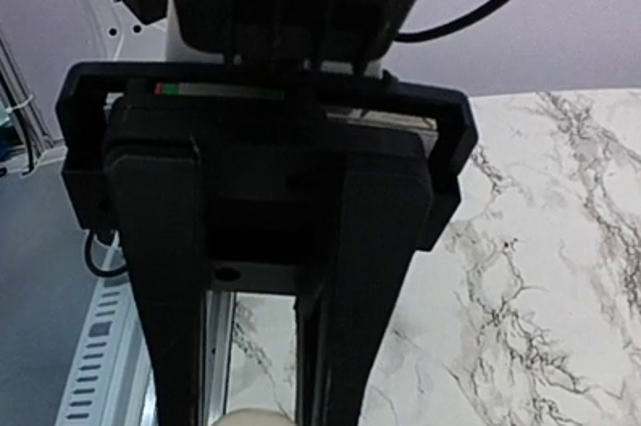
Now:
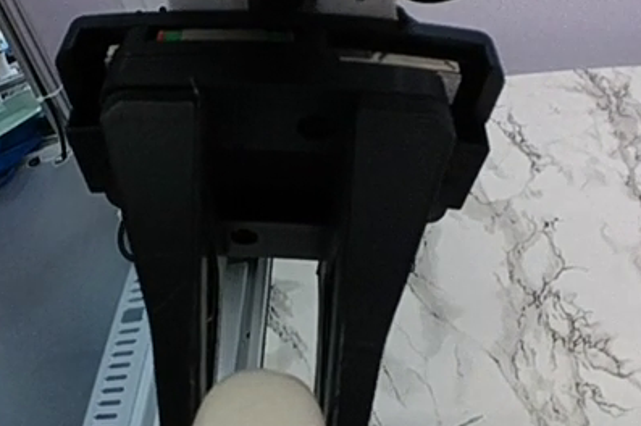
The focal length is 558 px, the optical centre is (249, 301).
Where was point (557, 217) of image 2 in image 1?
[517, 237]
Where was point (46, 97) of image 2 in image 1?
[14, 108]
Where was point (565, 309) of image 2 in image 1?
[523, 327]
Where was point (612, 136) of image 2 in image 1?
[572, 158]
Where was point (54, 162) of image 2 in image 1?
[20, 173]
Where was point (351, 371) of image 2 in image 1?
moved
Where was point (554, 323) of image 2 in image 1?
[512, 341]
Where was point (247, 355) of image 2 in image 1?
[214, 370]
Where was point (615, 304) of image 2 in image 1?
[572, 322]
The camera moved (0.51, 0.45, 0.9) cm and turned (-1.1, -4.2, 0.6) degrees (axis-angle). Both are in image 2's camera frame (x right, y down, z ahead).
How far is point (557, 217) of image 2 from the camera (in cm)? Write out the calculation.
In image 1: (517, 237)
Lens distortion: too large to triangulate
Estimated depth ≈ 38.0 cm
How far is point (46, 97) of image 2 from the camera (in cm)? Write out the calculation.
In image 1: (14, 108)
Lens distortion: too large to triangulate
Estimated depth ≈ 66.2 cm
